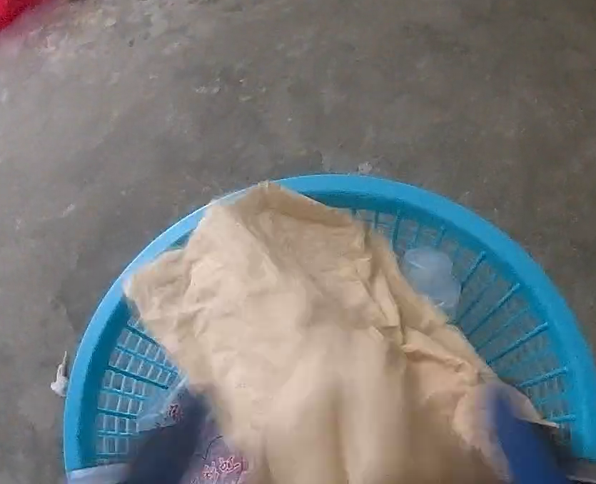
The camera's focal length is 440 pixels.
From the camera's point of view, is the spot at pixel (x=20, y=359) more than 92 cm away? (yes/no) no
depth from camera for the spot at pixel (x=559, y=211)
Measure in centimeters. approximately 43.6 cm
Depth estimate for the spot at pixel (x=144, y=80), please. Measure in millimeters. approximately 589 mm
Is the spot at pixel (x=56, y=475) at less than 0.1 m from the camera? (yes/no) no
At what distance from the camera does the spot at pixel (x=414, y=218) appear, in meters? approximately 0.210 m
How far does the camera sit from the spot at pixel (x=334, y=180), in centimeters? approximately 21.4 cm
